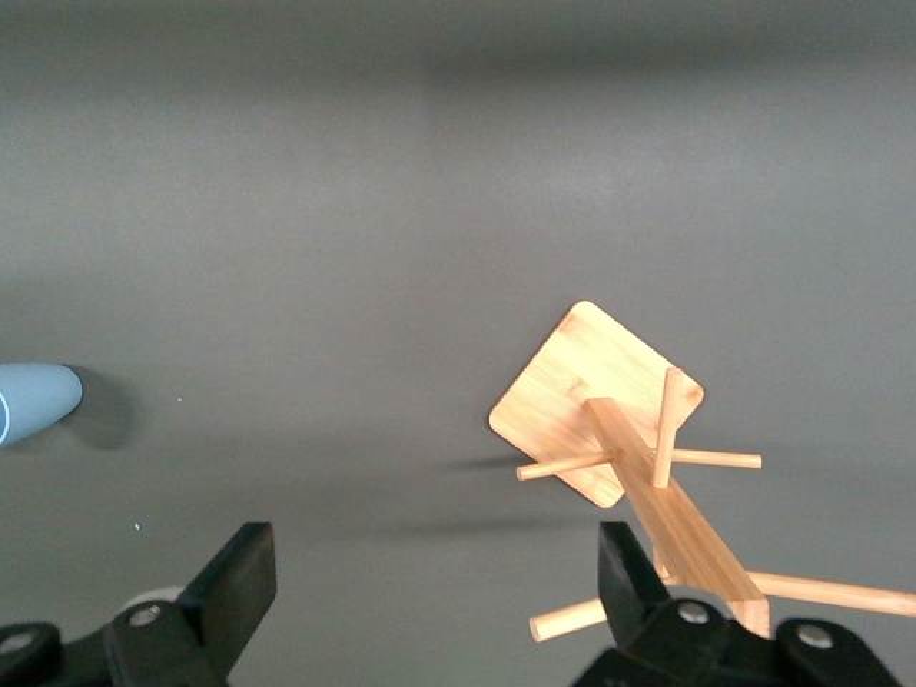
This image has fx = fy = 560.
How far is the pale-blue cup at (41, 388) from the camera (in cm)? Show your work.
Real size ≈ 6.5 cm
Opposite edges: (41, 364), (41, 428)
Size in pixels = 428 − 364 = 64 px
Distance from the camera = focal length × real size ÷ size in pixels = 560 × 6.5 ÷ 64 = 56.9 cm
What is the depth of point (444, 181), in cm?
53.8
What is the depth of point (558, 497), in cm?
57.9
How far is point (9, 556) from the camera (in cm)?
62.0
